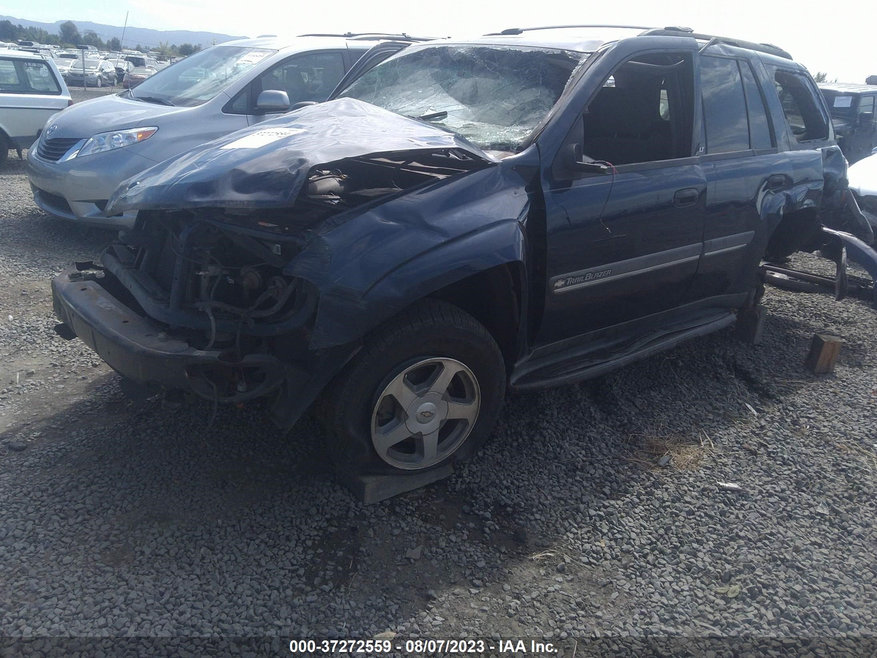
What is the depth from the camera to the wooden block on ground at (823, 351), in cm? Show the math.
Edge pixels: (828, 334), (816, 374)
Actual span parallel to the image plane: about 28.1 cm
Span in the image = sqrt((828 - 816)^2 + (374 - 334)^2) = 42 px
Focal length: about 710 px
Distance from the camera = focal length * actual span / span in the image = 710 * 28.1 / 42 = 475.0 cm
